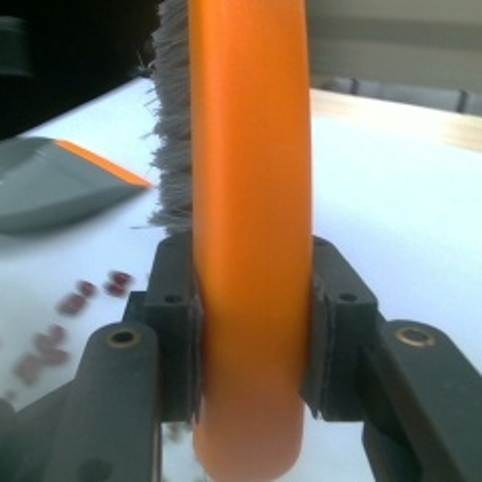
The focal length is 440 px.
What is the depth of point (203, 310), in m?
0.084
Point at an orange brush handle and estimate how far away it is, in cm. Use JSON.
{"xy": [248, 33], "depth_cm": 7.5}
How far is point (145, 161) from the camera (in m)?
0.429
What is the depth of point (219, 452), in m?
0.088
